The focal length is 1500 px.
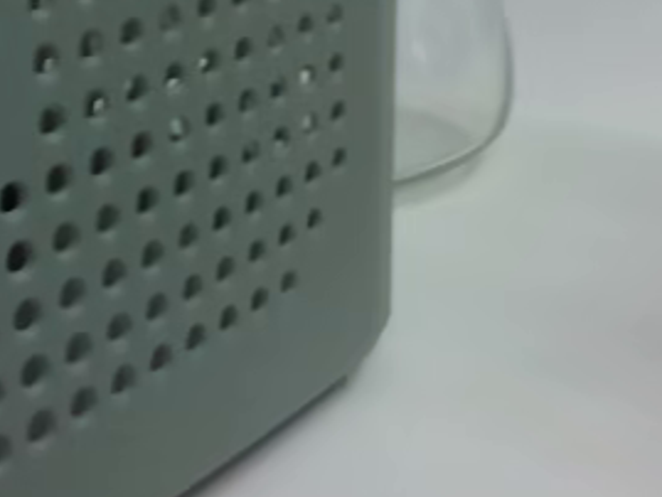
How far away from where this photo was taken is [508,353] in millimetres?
365

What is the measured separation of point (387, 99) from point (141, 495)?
103 mm

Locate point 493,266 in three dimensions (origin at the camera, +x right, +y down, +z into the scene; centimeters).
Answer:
(4.4, 0.5, 41.6)

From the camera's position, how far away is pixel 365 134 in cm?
32.1

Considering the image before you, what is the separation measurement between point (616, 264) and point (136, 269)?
186 mm

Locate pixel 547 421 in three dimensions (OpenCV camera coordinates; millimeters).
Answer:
(46, 37, 333)

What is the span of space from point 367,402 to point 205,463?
58 millimetres

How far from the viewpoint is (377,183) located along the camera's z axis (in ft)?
1.076

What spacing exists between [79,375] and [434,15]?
0.233 meters

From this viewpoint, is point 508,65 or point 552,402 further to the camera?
point 508,65

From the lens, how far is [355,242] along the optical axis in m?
0.327

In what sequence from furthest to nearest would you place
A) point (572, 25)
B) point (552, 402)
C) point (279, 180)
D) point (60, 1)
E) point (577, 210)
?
point (572, 25) → point (577, 210) → point (552, 402) → point (279, 180) → point (60, 1)

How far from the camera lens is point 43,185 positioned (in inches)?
9.51

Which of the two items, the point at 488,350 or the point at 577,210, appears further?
the point at 577,210

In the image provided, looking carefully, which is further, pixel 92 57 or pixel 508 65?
pixel 508 65

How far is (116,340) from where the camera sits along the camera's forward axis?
0.868 ft

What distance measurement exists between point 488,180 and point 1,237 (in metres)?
0.264

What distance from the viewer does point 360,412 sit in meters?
0.339

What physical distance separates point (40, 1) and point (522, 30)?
450 mm

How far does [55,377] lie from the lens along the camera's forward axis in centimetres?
25.3

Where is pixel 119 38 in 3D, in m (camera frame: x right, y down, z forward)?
(-0.036, -0.036, 0.249)

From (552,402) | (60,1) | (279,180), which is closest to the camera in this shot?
(60,1)

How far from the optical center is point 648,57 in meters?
0.608
